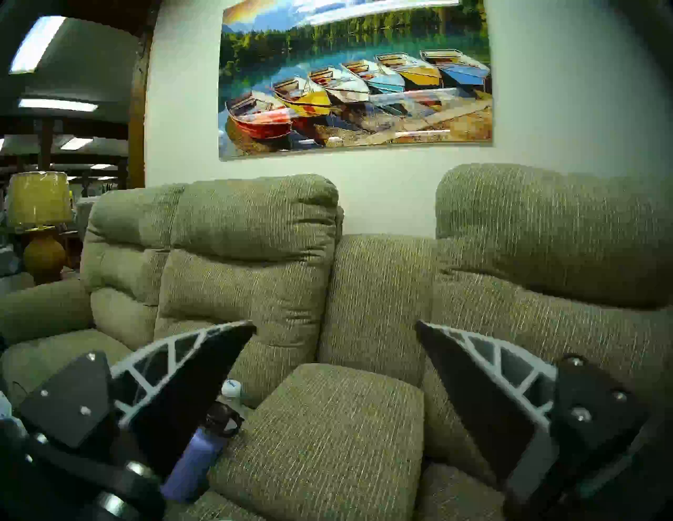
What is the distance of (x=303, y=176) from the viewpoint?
73.1cm

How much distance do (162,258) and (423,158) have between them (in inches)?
39.57

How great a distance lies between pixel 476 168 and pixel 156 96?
179.8 centimetres

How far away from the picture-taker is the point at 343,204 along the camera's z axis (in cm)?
103.3

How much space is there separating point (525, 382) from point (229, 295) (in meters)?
0.754

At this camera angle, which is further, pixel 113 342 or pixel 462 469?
pixel 113 342

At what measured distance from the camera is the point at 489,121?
78.4cm

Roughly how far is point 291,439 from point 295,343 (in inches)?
11.21

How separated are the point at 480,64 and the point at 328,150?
632 millimetres

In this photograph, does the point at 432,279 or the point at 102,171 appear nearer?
the point at 432,279

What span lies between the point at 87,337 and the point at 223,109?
1.218m

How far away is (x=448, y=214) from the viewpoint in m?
0.577

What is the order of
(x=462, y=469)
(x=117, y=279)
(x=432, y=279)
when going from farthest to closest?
1. (x=117, y=279)
2. (x=432, y=279)
3. (x=462, y=469)

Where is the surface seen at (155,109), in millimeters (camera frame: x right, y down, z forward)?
(-1086, -899, 1372)

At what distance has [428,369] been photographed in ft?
1.865

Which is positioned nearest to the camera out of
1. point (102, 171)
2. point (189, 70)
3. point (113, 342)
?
point (113, 342)

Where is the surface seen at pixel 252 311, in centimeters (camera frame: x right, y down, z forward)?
(-22.0, 15.4, 68.9)

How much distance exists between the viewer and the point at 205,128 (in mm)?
1239

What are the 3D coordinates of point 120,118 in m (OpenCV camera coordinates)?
(-3.529, -2.276, 3.546)

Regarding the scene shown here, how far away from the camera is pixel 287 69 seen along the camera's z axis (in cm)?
101.4

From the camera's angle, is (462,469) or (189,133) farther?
(189,133)

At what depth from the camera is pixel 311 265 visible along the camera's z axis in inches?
27.00

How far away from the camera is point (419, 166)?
0.900 meters
